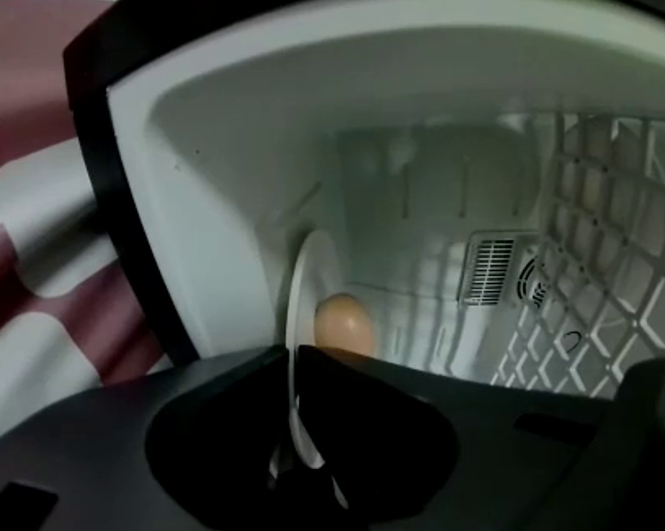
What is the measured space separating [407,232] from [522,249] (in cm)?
12.9

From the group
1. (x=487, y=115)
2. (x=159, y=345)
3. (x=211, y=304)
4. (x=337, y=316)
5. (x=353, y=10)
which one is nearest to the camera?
(x=353, y=10)

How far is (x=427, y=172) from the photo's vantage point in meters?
0.221

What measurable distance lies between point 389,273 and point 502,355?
17.5cm

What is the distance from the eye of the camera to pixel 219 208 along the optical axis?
0.073m

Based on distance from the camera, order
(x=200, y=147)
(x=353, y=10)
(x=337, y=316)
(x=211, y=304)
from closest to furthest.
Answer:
(x=353, y=10) < (x=200, y=147) < (x=211, y=304) < (x=337, y=316)

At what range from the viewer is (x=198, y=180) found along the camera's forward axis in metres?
0.062

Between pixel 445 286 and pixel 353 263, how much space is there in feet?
0.365

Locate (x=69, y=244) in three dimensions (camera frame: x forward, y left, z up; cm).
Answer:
(5.9, 9.3, 0.4)

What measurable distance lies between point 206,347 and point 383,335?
0.951ft

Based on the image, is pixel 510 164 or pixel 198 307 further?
pixel 510 164

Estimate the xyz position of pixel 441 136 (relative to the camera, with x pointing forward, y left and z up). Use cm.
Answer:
(20.1, -10.3, 11.4)

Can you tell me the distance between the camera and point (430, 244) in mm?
261

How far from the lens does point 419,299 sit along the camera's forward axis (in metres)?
0.301

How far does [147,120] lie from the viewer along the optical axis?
0.135 ft

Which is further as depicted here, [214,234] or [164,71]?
[214,234]

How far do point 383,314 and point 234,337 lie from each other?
0.242 m

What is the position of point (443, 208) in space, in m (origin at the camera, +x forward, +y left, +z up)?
(0.238, -0.113, 0.055)

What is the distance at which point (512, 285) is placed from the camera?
0.265 m

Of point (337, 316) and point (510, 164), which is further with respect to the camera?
point (510, 164)

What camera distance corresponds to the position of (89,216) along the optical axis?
2.49 inches

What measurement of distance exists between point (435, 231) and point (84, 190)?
0.902 ft

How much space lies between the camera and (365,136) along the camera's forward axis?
21.2 centimetres
